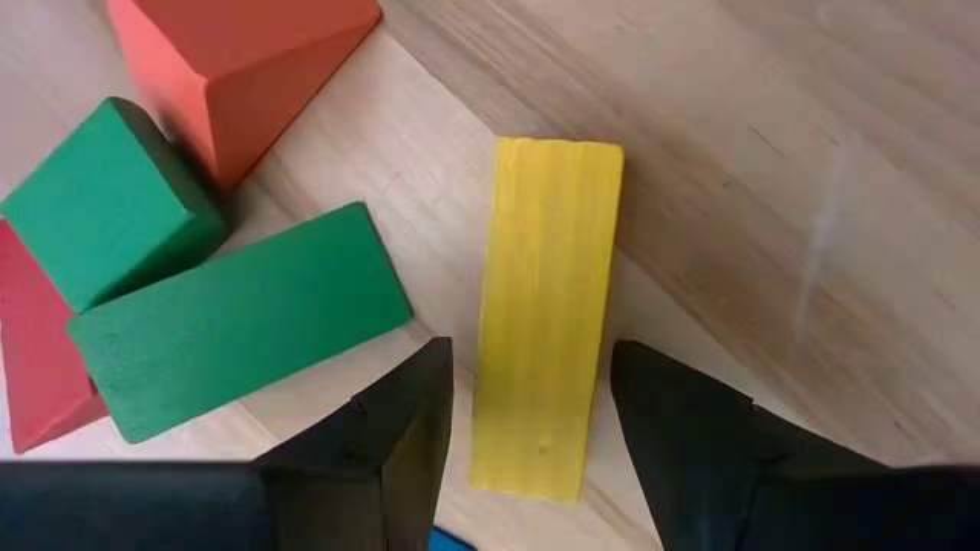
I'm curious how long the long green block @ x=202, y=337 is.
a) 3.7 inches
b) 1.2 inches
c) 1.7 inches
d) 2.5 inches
d) 2.5 inches

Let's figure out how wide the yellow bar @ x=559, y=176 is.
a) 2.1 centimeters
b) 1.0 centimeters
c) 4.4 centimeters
a) 2.1 centimeters

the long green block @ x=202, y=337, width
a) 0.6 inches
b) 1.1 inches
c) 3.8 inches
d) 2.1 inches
b) 1.1 inches

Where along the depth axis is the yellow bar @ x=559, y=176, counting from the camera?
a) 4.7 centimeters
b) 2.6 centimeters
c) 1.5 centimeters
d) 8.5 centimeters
d) 8.5 centimeters

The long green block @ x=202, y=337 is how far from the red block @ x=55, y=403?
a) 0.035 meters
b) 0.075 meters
a) 0.035 meters

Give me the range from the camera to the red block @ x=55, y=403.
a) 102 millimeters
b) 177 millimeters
a) 102 millimeters

